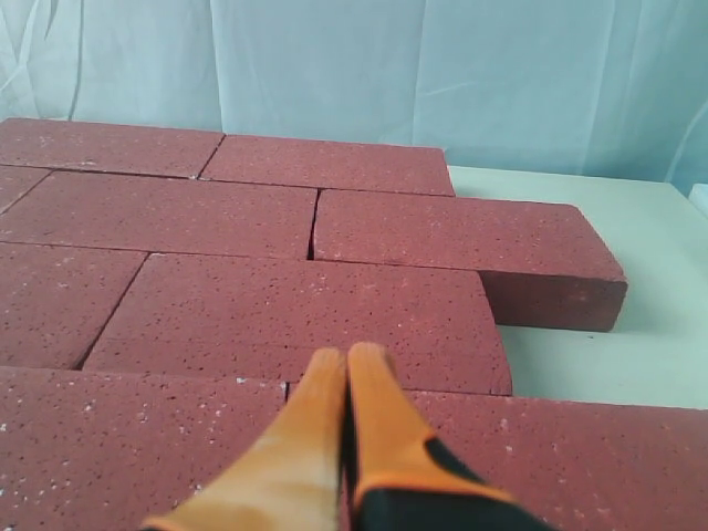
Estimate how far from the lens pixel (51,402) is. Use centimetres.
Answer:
27.3 centimetres
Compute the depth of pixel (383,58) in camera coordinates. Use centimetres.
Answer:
63.5 centimetres
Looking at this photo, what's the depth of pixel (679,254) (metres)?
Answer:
0.530 metres
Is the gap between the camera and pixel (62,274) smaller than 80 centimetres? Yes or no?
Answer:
yes
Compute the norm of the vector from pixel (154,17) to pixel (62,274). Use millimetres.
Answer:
400 millimetres
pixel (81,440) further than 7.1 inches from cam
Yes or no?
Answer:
yes
